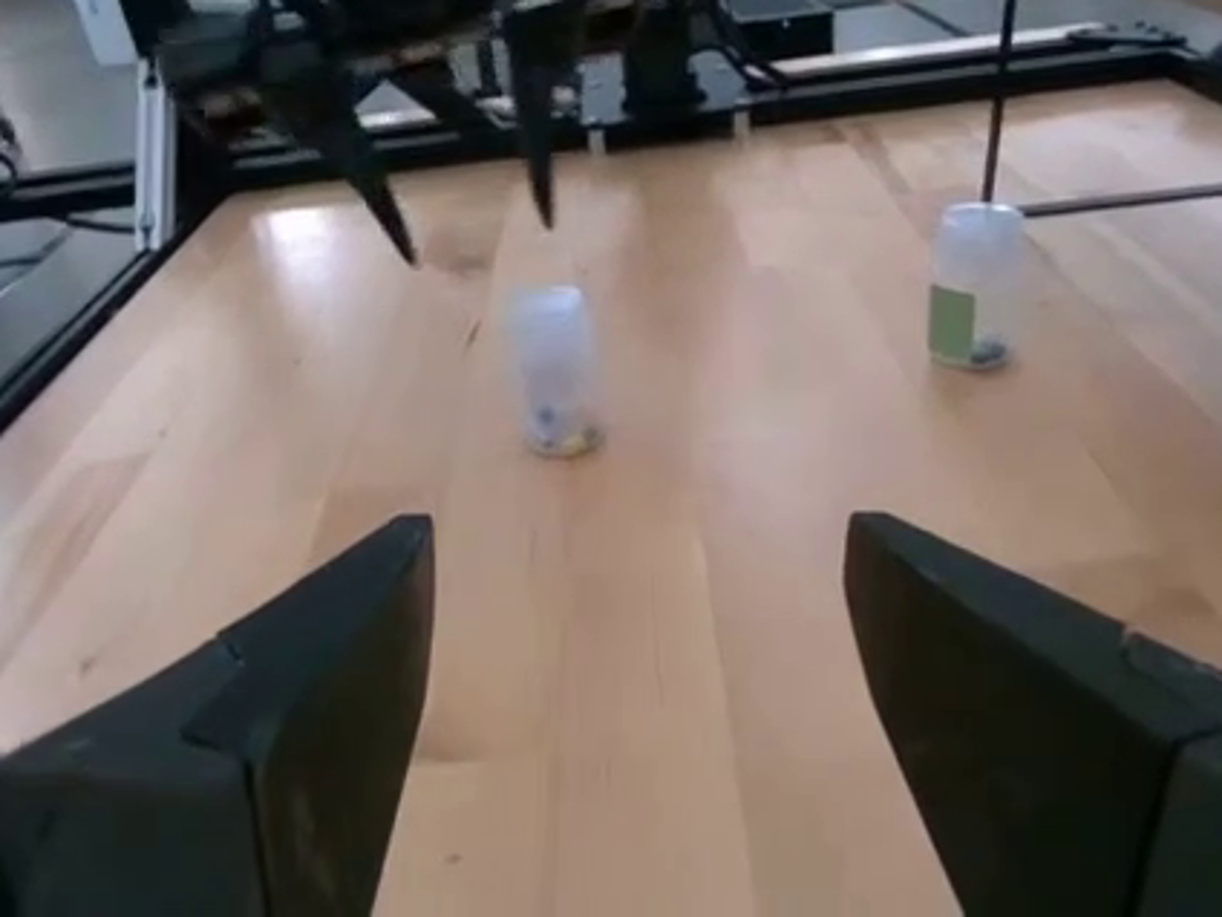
The white bottle at (972,309) has a width of 3 cm.
The estimated length of the white bottle at (972,309) is 6 cm.
